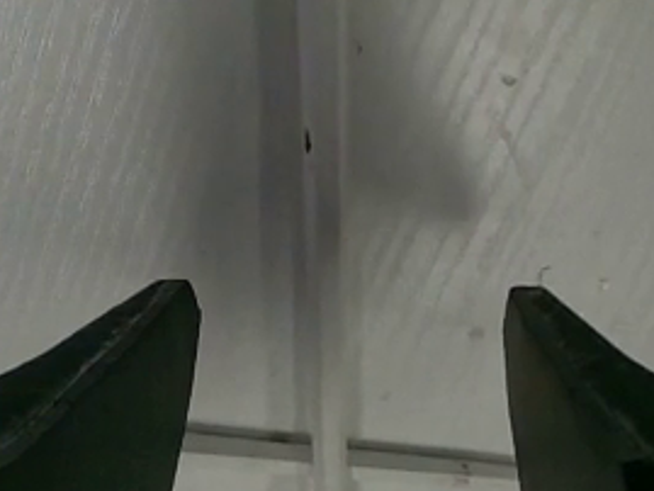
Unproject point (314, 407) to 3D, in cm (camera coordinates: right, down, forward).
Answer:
(-0.2, 3.0, 17.8)

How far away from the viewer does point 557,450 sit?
0.105m

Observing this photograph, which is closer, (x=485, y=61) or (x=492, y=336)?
(x=485, y=61)

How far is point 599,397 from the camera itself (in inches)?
3.75

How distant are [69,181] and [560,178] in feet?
0.265

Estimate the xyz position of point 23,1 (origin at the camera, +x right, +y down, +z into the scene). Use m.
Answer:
(-0.043, -0.035, 0.137)

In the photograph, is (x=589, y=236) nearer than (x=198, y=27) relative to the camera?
No

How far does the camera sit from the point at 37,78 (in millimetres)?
142

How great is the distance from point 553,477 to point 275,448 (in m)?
0.082

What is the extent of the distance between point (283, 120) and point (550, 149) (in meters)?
0.045

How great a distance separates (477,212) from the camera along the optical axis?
6.39 inches

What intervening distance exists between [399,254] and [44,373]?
7.4 centimetres

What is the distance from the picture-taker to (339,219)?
6.29 inches

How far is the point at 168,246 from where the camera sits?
158 mm

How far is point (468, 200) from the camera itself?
16.1 centimetres

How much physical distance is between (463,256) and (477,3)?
4.5cm

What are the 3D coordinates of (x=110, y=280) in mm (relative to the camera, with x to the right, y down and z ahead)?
(-36, 6, 160)

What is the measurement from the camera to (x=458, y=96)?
151 mm

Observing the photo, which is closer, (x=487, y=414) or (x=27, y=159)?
(x=27, y=159)

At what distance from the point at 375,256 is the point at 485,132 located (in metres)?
0.028

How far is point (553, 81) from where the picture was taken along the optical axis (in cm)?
15.2
